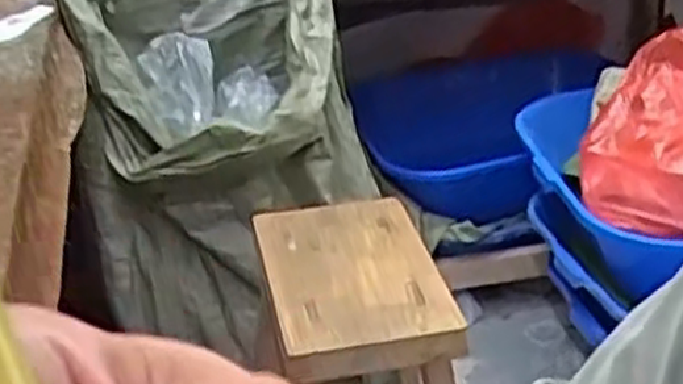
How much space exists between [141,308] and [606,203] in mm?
664

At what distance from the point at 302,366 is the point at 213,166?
387 millimetres

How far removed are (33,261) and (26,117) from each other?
0.742 ft

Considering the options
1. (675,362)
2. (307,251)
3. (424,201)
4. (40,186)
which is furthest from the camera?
(424,201)

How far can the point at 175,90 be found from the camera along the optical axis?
4.756 ft

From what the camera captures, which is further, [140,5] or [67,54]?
[140,5]

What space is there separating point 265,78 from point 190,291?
0.324 meters

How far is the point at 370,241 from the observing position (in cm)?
124.2

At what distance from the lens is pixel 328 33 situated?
1417 mm

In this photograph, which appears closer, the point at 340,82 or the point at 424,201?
the point at 340,82

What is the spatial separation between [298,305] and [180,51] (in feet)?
1.658

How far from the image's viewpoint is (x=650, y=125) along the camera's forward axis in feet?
4.693

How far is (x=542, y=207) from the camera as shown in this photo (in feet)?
5.058

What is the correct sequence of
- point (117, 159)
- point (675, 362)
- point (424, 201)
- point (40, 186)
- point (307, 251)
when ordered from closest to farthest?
point (675, 362) → point (40, 186) → point (307, 251) → point (117, 159) → point (424, 201)

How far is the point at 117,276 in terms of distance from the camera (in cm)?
143.8

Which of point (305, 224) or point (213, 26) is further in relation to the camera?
point (213, 26)

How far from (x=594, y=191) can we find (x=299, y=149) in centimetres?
41.8

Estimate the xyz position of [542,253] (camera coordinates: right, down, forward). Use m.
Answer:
(0.358, 0.109, 1.813)

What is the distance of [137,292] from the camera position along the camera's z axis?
1443mm

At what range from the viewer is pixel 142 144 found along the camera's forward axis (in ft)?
4.700

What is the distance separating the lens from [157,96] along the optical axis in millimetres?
1452

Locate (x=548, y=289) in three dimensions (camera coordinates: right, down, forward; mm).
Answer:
(379, 180, 1865)

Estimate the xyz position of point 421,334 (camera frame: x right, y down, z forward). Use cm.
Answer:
(8.4, 15.0, 107.2)
